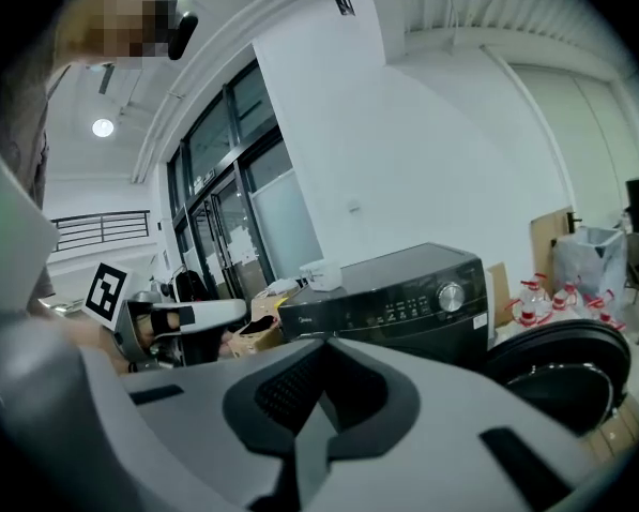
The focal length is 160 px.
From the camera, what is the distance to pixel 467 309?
281 millimetres

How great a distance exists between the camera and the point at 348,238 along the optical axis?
4.106ft

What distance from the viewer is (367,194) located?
1.128m

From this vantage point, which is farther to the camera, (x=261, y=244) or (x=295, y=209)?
(x=261, y=244)

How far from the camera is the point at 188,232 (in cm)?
293.2

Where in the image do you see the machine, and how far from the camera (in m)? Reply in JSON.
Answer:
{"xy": [400, 297], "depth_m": 0.336}

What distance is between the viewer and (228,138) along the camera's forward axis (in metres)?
2.073

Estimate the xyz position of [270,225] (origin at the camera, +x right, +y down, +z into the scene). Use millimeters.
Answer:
(-617, -383, 1958)

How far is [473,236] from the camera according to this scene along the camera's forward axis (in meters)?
0.869

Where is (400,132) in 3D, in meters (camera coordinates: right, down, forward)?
(0.590, -0.913, 0.935)

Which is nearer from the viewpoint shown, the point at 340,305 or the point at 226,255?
the point at 340,305

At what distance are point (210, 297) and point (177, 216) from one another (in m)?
1.978

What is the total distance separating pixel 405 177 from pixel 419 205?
0.222 meters

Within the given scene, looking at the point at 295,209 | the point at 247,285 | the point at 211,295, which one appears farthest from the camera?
the point at 211,295

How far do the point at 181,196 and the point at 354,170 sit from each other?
3.728 m

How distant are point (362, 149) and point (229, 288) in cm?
262.7

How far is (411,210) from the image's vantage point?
102.6 cm

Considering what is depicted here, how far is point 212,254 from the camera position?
2579 mm
